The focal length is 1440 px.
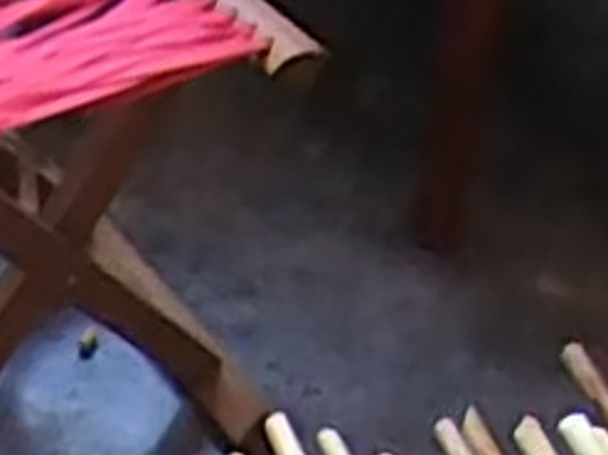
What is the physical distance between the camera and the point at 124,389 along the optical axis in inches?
37.74

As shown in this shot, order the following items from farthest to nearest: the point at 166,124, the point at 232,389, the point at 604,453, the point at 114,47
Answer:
1. the point at 166,124
2. the point at 232,389
3. the point at 114,47
4. the point at 604,453

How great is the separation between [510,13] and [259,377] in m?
0.39

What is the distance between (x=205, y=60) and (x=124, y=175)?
1.203ft

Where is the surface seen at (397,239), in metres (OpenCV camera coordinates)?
(0.068, 0.009, 1.065)

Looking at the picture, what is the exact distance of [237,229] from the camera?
109.5 cm

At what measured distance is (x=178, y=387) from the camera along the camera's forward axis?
93.0cm

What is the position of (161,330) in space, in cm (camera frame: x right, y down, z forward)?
(-9.0, 6.5, 90.4)

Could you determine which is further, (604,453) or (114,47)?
(114,47)

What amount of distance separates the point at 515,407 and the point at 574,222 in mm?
206

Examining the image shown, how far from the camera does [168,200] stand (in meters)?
1.10

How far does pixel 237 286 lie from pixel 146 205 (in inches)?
4.23

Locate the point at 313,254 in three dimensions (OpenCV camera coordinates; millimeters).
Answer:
(7, 20, 1051)

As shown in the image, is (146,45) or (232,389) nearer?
(146,45)

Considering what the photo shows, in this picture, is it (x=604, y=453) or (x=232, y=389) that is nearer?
(x=604, y=453)

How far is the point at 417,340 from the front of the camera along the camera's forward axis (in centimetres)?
98.5

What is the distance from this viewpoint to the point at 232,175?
1101 mm

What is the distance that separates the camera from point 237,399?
932 mm

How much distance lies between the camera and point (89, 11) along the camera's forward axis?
31.00 inches

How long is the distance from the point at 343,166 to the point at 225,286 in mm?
129

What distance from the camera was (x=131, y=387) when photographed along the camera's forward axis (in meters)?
0.96

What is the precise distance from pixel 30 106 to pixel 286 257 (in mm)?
378

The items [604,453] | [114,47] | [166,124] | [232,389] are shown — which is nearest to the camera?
[604,453]
